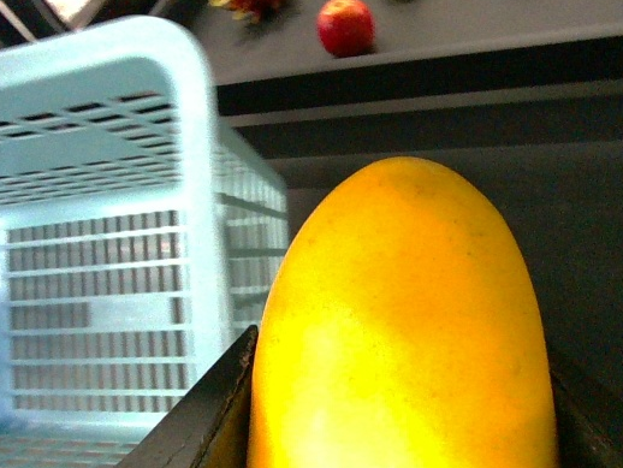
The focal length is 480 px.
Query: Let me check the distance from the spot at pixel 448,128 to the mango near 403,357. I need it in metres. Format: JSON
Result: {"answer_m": 0.544}
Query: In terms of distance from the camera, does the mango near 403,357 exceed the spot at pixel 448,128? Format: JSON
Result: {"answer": false}
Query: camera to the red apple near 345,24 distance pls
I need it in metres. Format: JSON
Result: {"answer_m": 0.750}
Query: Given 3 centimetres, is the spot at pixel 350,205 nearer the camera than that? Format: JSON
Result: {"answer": false}
